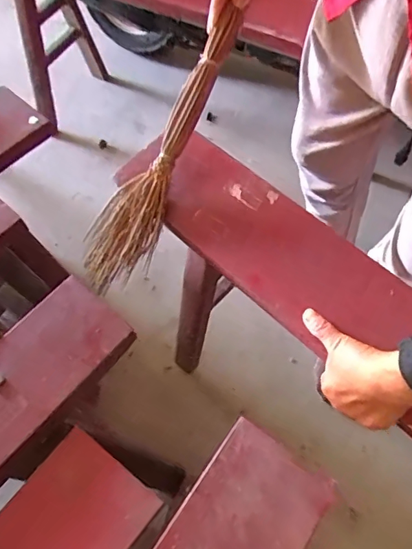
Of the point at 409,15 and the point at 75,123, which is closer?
the point at 409,15

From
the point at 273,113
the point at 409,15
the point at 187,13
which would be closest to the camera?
the point at 409,15

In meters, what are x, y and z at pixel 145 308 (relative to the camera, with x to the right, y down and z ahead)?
(-0.144, 0.082, 1.113)

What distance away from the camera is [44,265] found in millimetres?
808

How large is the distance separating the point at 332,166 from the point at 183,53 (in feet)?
3.088

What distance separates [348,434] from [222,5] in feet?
2.565

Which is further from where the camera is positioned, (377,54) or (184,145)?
(184,145)

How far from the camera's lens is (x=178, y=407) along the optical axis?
0.978m

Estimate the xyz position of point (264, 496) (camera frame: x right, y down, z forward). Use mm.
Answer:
(58, 220, 462)

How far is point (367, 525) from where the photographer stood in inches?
33.75

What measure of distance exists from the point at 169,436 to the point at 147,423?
1.97 inches

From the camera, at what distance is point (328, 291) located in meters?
0.553

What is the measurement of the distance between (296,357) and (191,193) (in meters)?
0.545

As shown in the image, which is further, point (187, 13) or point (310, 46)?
point (187, 13)

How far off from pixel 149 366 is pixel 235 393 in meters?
0.193

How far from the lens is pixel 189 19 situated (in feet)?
4.134

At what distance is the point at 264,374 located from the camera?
39.42 inches

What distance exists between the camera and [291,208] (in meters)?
0.602

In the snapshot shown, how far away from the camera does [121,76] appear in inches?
54.45

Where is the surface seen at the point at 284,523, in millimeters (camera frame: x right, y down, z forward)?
(76, 240, 450)

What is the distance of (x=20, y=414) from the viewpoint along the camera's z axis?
0.520 meters

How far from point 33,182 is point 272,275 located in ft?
2.510

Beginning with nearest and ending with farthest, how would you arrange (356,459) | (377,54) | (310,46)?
(377,54), (310,46), (356,459)
